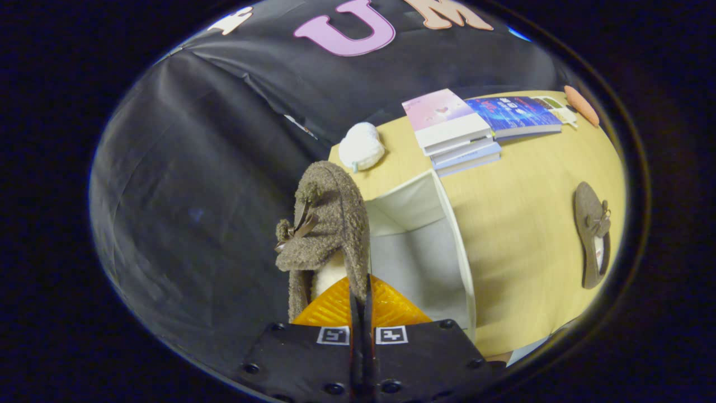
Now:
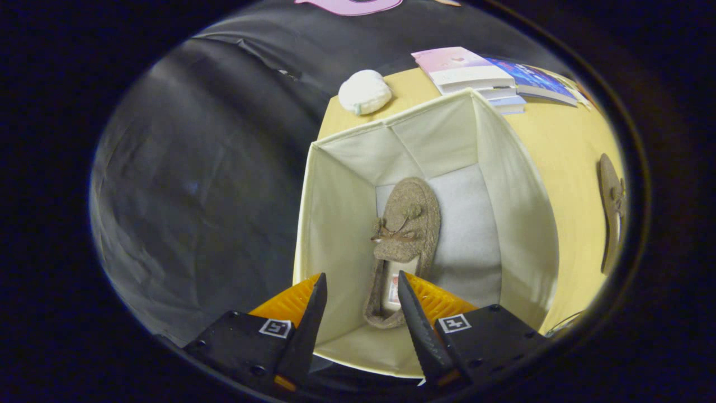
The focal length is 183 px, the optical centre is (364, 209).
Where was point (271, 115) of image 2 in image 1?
[278, 163]
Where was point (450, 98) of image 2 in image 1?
[419, 181]
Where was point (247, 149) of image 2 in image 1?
[259, 196]
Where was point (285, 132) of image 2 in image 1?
[292, 179]
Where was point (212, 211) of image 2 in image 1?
[229, 249]
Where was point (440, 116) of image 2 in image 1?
[413, 193]
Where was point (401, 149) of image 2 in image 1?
[386, 215]
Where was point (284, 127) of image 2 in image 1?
[291, 175]
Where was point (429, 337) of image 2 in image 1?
on the gripper
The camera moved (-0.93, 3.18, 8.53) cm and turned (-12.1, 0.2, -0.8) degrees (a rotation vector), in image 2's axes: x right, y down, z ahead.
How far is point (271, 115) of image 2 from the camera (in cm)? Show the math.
Same point in image 1: (278, 163)
Lens distortion: too large to triangulate
Depth: about 48.7 cm
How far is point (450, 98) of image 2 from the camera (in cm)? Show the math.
Same point in image 1: (419, 181)
Lens distortion: too large to triangulate
Depth: about 12.5 cm
